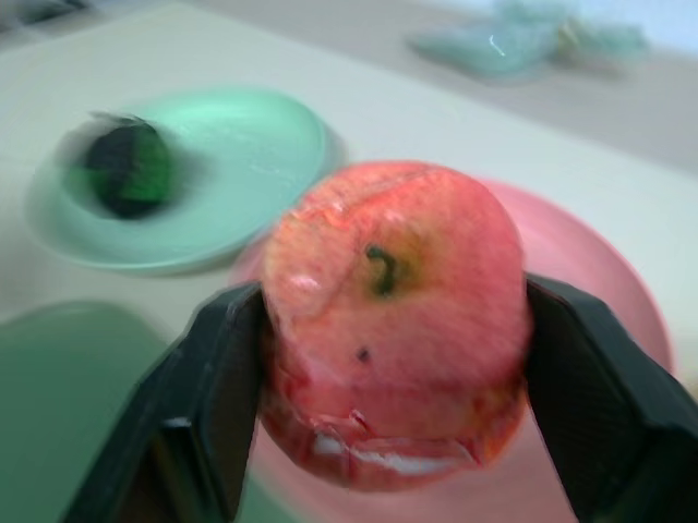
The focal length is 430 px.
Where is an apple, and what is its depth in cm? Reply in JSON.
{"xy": [396, 337], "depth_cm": 7.5}
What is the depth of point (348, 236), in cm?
8.7
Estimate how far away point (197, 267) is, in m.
0.245
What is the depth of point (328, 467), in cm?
8.1
